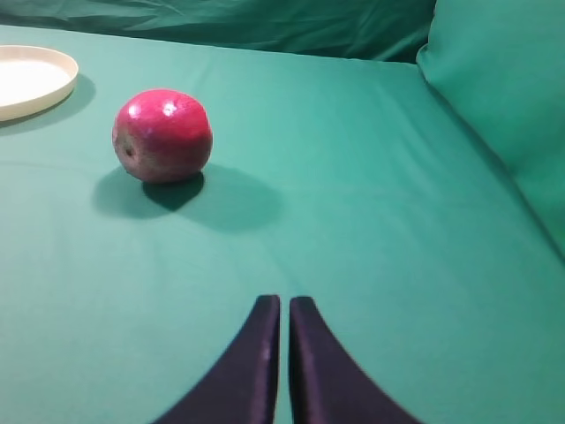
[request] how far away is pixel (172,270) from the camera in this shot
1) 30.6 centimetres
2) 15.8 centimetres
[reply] 1
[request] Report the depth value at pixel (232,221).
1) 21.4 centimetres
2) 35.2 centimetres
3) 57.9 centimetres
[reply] 2
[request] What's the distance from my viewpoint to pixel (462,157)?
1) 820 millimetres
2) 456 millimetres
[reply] 2
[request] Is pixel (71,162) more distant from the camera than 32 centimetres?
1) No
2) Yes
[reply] 2
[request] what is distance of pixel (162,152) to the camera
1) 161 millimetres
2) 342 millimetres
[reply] 2
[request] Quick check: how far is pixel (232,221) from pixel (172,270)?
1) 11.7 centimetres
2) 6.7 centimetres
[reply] 2
